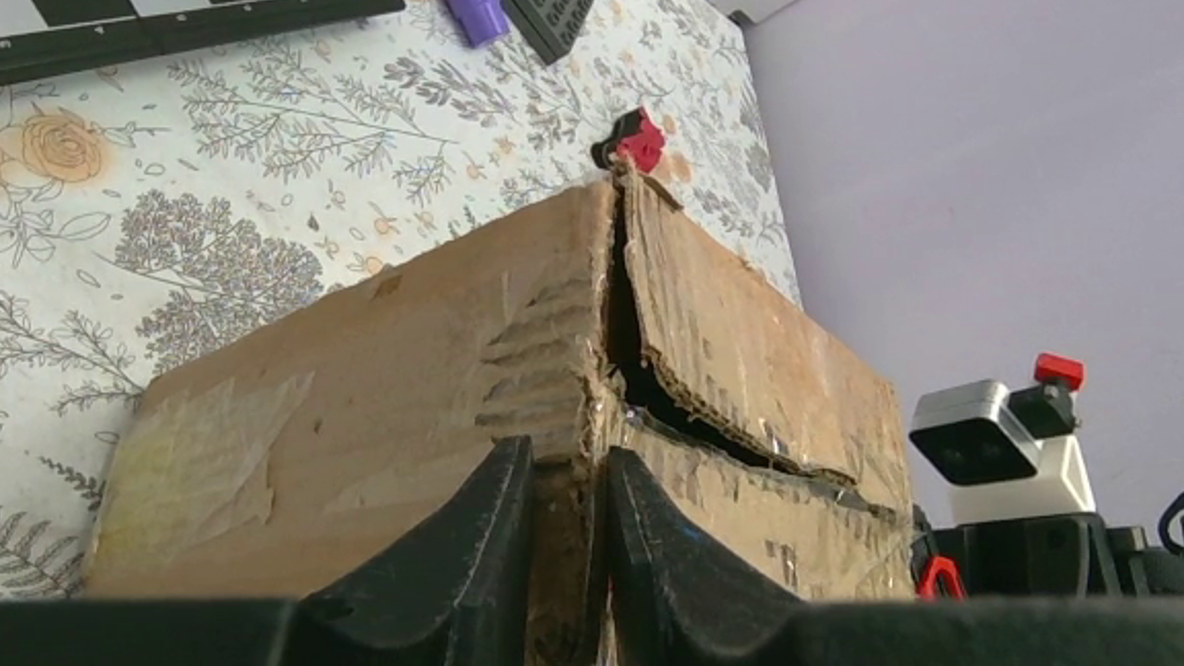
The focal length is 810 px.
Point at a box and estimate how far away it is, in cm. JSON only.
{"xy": [586, 323], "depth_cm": 15.0}
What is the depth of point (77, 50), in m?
0.289
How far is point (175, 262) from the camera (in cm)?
32.0
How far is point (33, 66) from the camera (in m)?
0.276
